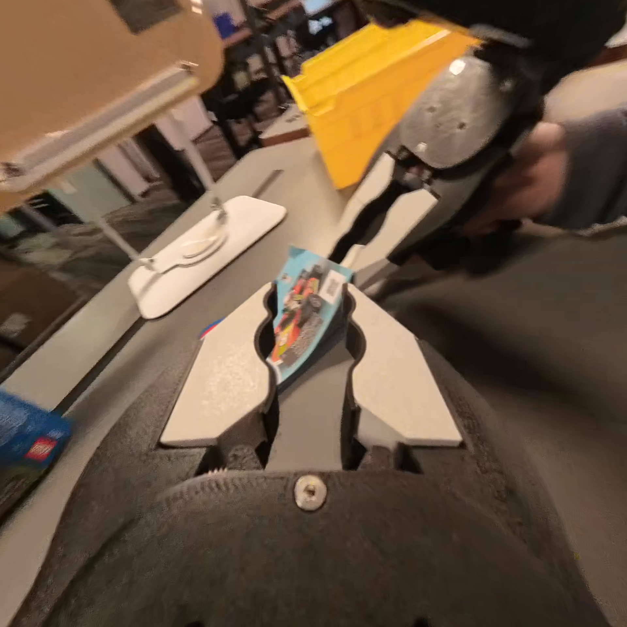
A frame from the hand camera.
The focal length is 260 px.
Give the 3D distance separating the spot at pixel column 408, row 159 and the spot at pixel column 479, row 339.
They're about 0.124m apart.
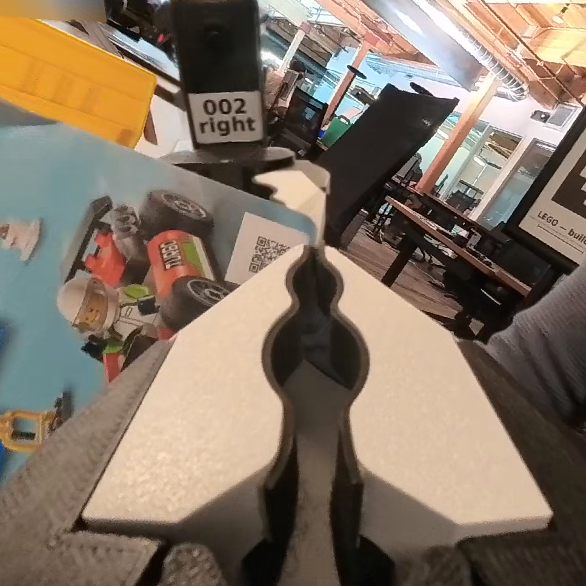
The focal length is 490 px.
Give the 3D distance separating the spot at pixel column 425, row 384 and the spot at pixel column 210, row 409.
They're about 0.037m apart.
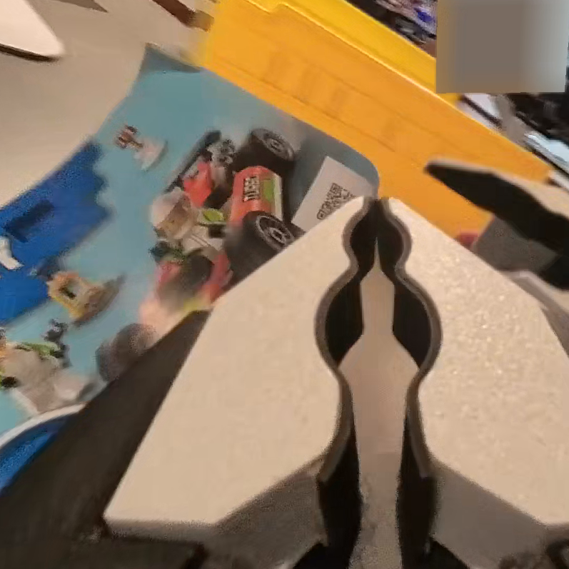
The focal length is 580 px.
Give the 3D distance separating the spot at pixel column 555, row 552 and the spot at pixel column 102, row 133.
They're about 0.157m apart.
